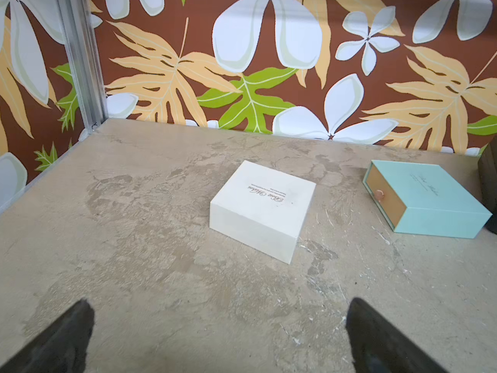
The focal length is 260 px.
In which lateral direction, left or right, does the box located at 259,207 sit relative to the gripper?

Right

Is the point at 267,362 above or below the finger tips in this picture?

Below

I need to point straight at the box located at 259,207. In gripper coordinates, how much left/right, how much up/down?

3.9 centimetres to the right, 6.5 centimetres down

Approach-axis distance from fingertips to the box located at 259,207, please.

15.8 centimetres

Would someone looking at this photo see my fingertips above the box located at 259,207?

No

